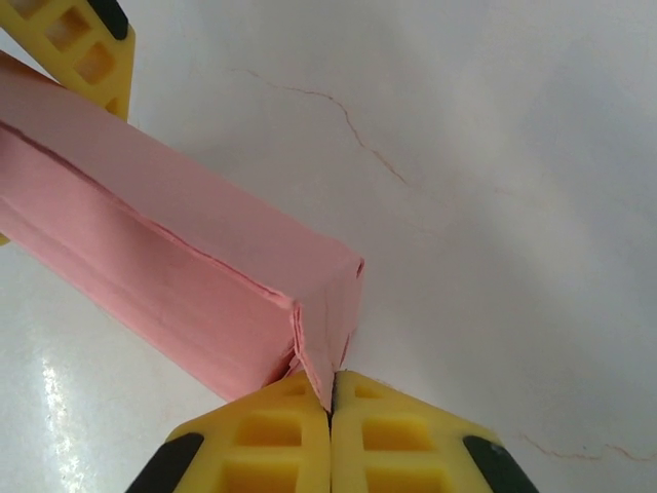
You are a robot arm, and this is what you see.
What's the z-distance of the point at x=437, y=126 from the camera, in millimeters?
approximately 226 millimeters
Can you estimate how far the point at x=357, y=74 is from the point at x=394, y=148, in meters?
approximately 0.055 meters
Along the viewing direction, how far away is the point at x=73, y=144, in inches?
approximately 3.7 inches
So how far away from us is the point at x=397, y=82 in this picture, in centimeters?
approximately 23.7 centimeters
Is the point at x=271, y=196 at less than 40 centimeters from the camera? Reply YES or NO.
YES
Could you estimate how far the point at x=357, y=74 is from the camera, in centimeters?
approximately 24.0 centimeters
